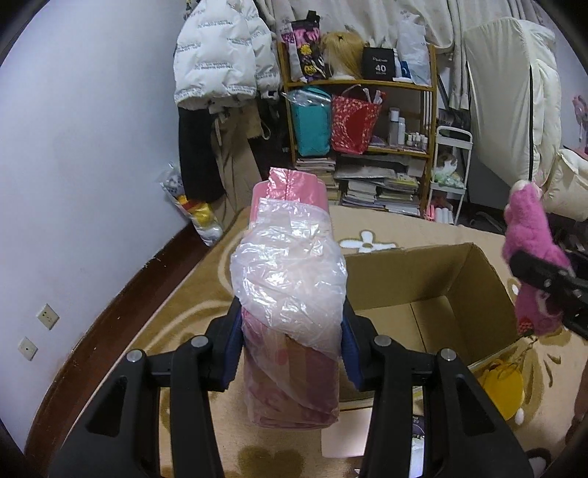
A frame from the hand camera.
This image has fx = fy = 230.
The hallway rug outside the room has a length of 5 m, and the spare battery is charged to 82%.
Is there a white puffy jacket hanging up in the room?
Yes, there is.
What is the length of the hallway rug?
The hallway rug is 5 m long.
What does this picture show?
Black gripper fingers hold a pink item wrapped in clear plastic in front of an open cardboard box, in a room with a cluttered shelf and hanging clothes.
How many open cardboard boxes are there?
There is one open cardboard box.
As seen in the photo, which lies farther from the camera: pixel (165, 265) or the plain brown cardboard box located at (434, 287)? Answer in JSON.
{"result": "pixel (165, 265)"}
